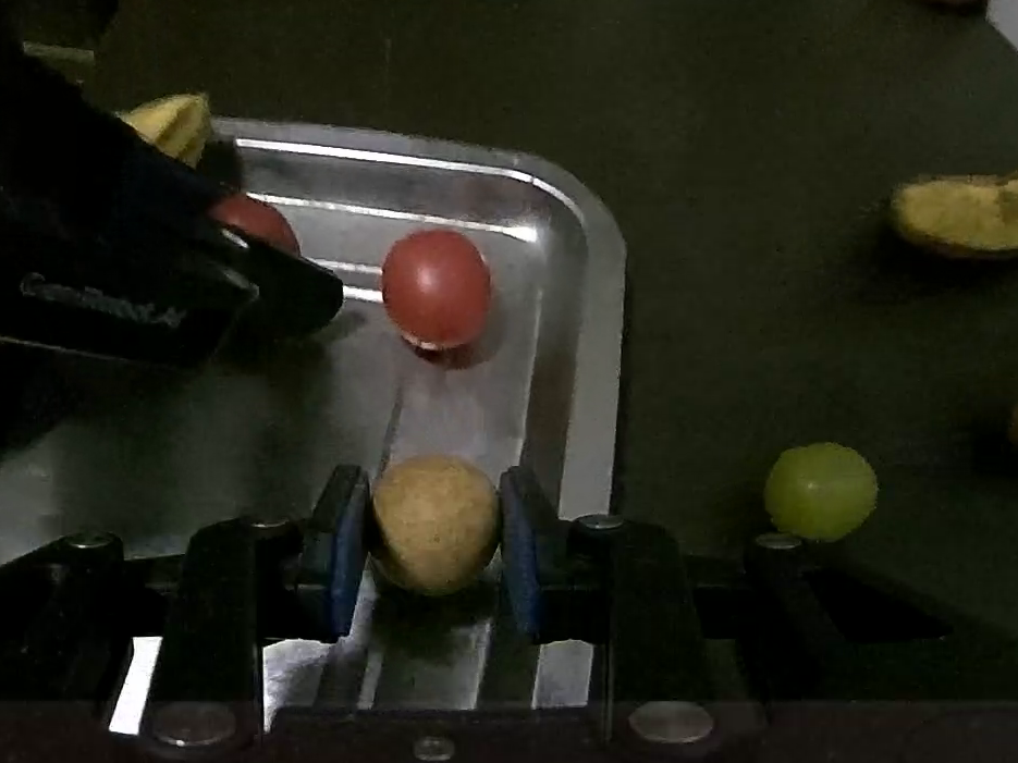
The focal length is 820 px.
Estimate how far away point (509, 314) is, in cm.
23.1
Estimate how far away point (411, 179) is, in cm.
25.3
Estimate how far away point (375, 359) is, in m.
0.22
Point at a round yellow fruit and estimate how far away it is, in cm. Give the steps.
Location: (433, 507)
Opposite edges: (436, 456), (436, 594)
Span in the image = 594 - 456 = 138 px
True span ≈ 2.4 cm
Distance = focal length * true span / span in the image = 820 * 2.4 / 138 = 14.3 cm
